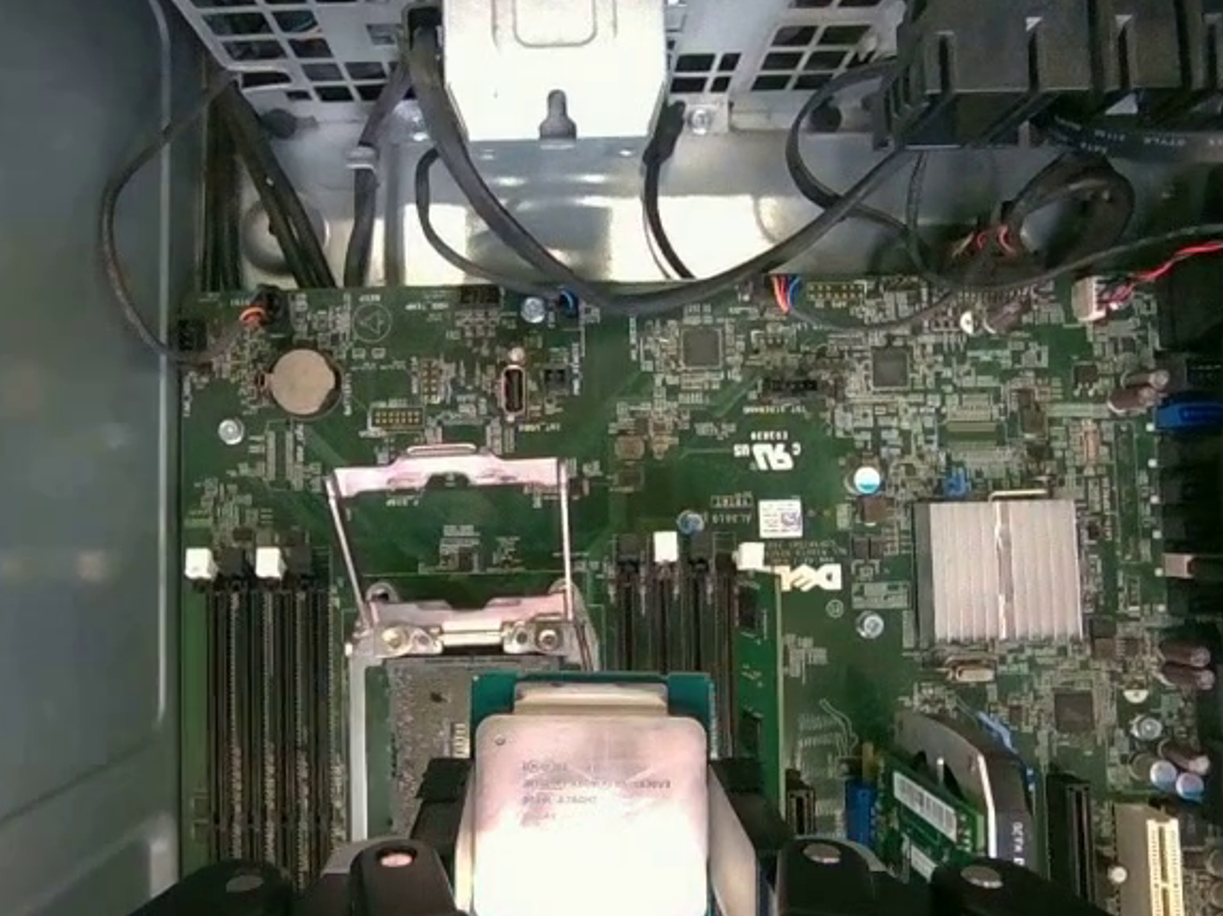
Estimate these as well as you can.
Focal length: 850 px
Which way should the silver heatsink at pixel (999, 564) slide to reach the farther side edge of the photo, left or right?
(A) right
(B) left
B
Which way should the camera pan to bring the silver heatsink to the centre of the view, right or left?
(A) left
(B) right
B
